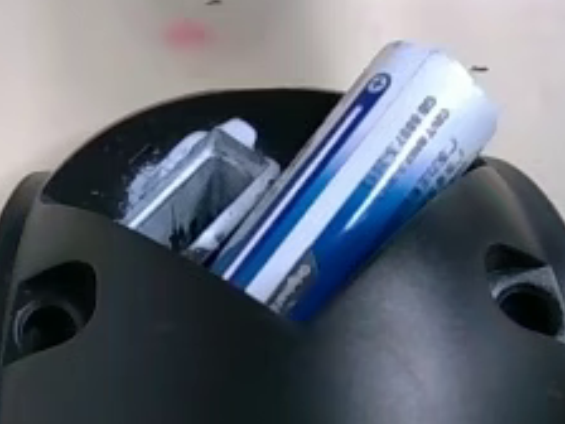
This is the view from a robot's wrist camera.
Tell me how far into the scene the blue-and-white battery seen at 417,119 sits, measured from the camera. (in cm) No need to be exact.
The depth is 9 centimeters.
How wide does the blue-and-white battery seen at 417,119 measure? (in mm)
12 millimeters, roughly.
